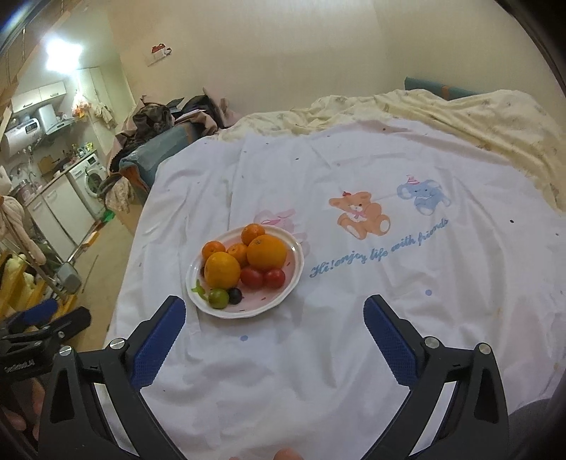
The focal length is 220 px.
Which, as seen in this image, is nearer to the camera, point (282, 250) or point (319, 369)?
point (319, 369)

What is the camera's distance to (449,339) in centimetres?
18.2

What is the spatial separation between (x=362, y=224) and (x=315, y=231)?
3.40 inches

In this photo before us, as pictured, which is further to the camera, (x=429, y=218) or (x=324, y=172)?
(x=324, y=172)

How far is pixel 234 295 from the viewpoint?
31.7 cm

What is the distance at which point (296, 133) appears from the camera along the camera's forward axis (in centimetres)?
86.5

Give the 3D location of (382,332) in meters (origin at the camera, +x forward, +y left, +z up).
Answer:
(0.084, -0.049, -0.044)

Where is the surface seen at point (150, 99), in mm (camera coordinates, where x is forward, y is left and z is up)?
(872, 673, 740)

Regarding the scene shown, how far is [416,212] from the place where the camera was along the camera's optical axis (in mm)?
348

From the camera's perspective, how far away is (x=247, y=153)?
2.092ft

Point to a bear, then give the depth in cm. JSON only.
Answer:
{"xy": [359, 213], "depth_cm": 39.0}

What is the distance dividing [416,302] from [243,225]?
1.146 feet

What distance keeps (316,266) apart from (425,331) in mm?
192

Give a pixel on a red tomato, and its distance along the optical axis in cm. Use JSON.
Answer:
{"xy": [273, 277], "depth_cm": 31.6}

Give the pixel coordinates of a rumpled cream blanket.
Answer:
(460, 113)

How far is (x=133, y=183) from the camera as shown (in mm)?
520

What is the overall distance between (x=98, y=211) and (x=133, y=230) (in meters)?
1.936

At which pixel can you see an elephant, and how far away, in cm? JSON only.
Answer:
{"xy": [422, 195], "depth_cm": 37.4}

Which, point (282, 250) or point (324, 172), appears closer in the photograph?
point (282, 250)

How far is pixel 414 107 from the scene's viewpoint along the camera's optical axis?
2.408 ft

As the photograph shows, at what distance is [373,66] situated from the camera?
117.5 centimetres
